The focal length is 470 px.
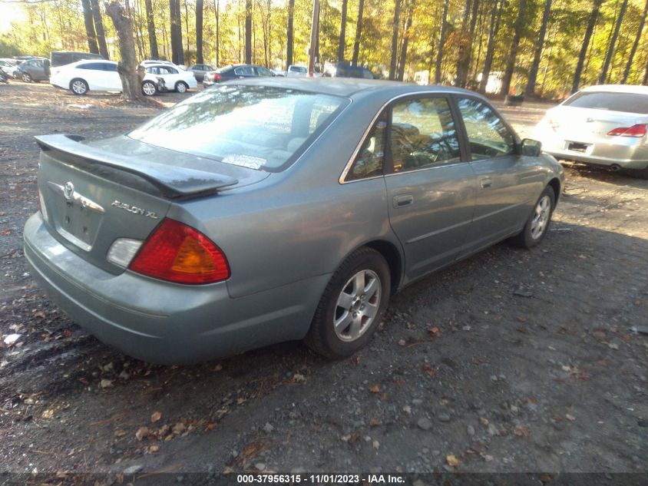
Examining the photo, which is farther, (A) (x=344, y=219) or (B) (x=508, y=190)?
(B) (x=508, y=190)

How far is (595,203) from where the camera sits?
709 cm

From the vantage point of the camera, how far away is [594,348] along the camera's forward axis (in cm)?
326

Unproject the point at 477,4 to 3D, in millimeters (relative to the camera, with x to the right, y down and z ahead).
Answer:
(10325, -16094, 31569)

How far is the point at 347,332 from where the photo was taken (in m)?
2.93

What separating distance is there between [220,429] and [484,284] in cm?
273

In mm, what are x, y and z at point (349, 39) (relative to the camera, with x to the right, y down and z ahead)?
(2428, -19189, 44186)

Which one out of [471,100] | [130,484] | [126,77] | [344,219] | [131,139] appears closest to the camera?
[130,484]

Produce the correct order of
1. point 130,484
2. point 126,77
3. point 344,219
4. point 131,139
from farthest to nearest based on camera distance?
point 126,77 > point 131,139 > point 344,219 > point 130,484

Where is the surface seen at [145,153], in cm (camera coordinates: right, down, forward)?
(-104, -52, 273)

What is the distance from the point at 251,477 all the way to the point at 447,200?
224 cm

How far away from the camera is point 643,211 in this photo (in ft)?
22.0

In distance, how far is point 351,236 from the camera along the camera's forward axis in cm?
265

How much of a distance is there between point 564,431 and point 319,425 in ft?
4.27

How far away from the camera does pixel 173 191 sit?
2.00 m

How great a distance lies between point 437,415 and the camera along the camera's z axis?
2.53 metres

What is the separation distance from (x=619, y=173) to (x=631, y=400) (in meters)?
8.05

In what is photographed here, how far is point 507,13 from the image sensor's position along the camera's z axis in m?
32.9

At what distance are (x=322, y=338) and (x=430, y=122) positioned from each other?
1.80m

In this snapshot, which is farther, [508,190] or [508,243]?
[508,243]

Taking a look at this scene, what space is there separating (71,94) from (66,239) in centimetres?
2048

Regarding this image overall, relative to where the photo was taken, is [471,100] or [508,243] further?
[508,243]

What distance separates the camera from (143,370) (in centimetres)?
273
